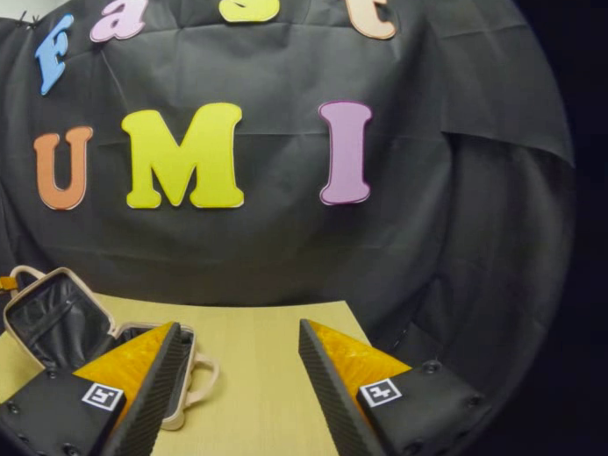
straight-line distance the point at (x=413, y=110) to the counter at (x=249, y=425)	1036mm.
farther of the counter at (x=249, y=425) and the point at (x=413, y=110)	The point at (x=413, y=110).
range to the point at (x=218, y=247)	799mm.
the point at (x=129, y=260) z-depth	769mm.
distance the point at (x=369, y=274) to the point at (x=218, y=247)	499mm.
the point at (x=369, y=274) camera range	939mm.
